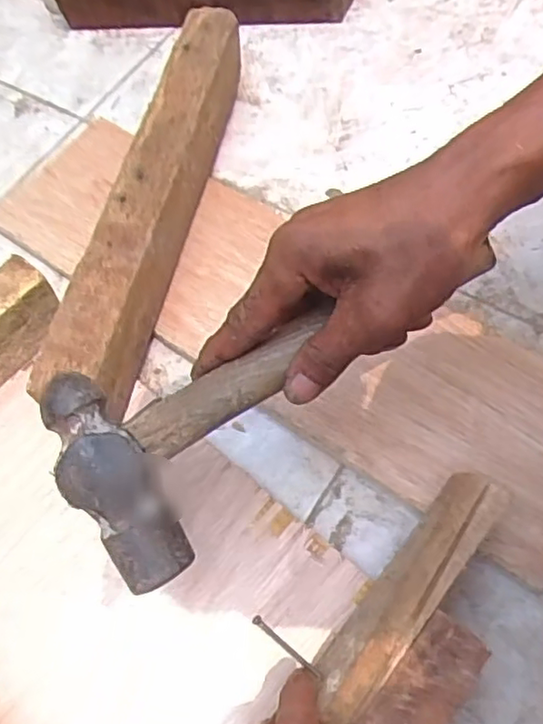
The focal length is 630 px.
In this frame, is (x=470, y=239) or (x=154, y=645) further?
(x=154, y=645)

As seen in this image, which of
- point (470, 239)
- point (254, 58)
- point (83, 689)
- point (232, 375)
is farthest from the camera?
point (254, 58)

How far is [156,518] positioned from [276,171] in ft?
1.153

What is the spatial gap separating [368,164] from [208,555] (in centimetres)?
35.8

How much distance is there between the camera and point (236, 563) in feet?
1.326

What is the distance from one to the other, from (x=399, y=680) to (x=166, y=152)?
0.384 meters

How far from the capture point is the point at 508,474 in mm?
420

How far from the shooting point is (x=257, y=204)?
53.8 cm

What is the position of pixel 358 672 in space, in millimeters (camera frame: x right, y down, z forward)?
(45, 162, 324)

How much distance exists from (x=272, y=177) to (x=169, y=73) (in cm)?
11.8

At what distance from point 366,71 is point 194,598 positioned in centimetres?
49.8

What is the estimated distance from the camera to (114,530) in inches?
12.44

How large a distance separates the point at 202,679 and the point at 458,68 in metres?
0.573

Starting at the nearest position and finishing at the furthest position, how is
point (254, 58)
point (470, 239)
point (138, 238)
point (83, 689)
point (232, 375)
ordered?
point (470, 239) → point (232, 375) → point (83, 689) → point (138, 238) → point (254, 58)

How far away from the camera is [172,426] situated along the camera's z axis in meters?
0.323

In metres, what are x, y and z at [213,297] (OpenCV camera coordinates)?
(-0.044, -0.050, 0.485)

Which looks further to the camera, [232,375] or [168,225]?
[168,225]

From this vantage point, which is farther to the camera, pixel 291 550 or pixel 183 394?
pixel 291 550

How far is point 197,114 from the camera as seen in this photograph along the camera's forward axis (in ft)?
1.617

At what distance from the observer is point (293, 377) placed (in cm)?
31.4

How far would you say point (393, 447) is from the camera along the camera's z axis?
0.431 m

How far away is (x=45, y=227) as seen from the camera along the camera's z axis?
1.726 feet

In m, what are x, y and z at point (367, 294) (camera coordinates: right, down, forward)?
(0.043, -0.030, 0.280)
